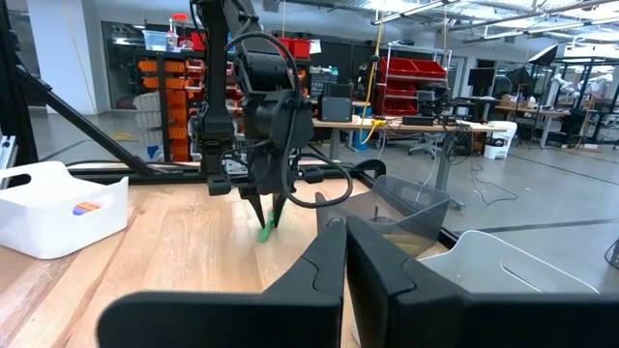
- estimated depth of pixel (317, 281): 0.06 metres.
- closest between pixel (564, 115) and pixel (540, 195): Pixel (540, 195).
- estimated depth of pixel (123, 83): 4.71 metres.
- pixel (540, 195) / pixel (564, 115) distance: 2.42 metres.
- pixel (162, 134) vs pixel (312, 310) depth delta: 2.50 metres.
